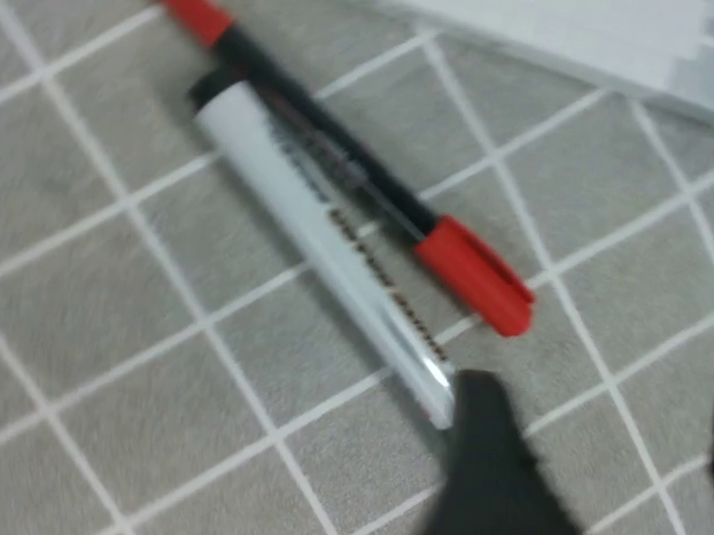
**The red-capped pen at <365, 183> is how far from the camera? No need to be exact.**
Looks like 19 cm.

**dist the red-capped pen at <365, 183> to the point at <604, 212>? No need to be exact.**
Somewhere around 7 cm.

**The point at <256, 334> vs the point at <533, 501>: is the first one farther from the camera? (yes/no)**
yes

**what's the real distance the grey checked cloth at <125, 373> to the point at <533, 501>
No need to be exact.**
Around 14 cm, point to point.

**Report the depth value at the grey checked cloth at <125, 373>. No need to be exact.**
Roughly 19 cm from the viewpoint.

